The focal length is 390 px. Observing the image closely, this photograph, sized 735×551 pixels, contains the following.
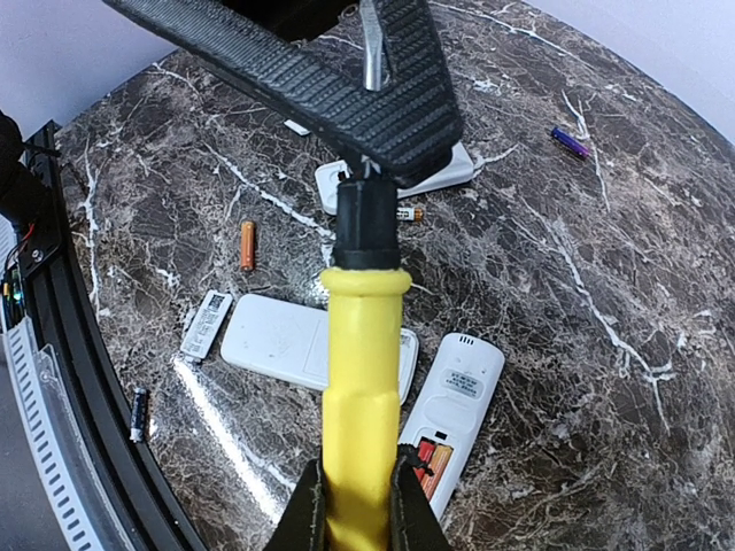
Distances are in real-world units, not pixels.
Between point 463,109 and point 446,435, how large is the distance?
1.012 feet

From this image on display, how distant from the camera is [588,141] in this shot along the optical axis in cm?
33.8

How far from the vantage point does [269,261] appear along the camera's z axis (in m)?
0.310

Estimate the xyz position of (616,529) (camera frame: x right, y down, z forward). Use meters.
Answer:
(0.181, 0.177, 0.193)

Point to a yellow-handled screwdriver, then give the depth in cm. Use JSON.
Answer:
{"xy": [361, 344], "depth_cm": 7.6}

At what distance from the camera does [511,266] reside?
0.288 metres

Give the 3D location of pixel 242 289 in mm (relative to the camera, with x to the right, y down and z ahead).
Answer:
(-89, 11, 301)

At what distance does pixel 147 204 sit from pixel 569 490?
0.438 metres

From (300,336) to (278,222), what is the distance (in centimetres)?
11.1

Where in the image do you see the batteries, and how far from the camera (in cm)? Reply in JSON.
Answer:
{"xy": [441, 470], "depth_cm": 21.3}

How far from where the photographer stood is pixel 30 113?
439 millimetres

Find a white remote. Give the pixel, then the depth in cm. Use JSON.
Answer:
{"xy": [459, 386], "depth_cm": 23.2}

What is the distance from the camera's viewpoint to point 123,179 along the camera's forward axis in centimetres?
37.6

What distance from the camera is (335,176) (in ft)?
1.038

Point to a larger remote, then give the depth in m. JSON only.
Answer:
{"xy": [288, 344], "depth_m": 0.260}

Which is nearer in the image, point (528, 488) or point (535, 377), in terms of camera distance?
point (528, 488)

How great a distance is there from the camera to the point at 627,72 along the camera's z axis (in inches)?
15.26

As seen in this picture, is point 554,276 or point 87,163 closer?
point 554,276

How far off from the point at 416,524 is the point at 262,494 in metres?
0.211

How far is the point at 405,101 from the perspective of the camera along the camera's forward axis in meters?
0.068

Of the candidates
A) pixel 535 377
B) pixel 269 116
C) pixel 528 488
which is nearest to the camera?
pixel 528 488
